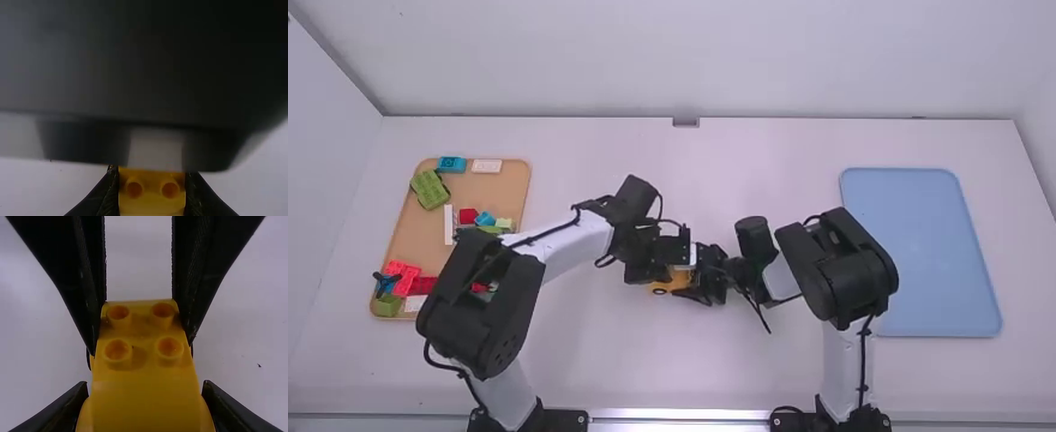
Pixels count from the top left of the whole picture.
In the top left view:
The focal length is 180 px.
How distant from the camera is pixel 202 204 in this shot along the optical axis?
0.189 ft

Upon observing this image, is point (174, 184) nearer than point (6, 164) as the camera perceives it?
Yes

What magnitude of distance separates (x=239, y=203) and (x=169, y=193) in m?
0.088

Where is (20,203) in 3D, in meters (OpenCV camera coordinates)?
(-0.102, 0.075, 0.139)

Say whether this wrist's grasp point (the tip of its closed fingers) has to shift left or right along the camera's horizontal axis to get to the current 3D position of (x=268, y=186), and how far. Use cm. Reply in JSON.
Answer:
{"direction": "right", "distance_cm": 9.3}

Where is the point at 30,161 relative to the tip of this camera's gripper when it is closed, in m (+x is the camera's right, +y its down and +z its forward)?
(-0.095, 0.007, 0.045)

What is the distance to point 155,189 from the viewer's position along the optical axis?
81 mm

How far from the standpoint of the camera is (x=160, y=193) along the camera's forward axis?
0.081 meters

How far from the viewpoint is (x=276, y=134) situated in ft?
0.445

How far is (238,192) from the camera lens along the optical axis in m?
0.135

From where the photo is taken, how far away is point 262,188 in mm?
135

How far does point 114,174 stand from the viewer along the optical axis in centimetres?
7.9

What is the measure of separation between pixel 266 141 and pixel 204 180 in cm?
9.5

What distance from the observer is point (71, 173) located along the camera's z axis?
139 millimetres

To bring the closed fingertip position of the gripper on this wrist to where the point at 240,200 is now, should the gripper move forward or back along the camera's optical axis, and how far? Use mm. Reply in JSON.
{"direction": "forward", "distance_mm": 40}

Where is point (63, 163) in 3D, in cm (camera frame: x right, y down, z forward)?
(-6.7, 4.3, 13.9)

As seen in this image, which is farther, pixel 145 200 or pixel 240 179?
pixel 240 179

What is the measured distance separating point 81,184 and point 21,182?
0.049 metres

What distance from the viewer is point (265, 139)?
0.446 feet

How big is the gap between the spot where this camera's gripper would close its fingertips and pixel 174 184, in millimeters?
18

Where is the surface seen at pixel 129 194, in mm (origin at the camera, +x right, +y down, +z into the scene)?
(-9, 39, 81)

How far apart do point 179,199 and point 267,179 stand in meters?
0.096

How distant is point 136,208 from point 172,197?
0.018 metres

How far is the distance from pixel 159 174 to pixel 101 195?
0.031 m
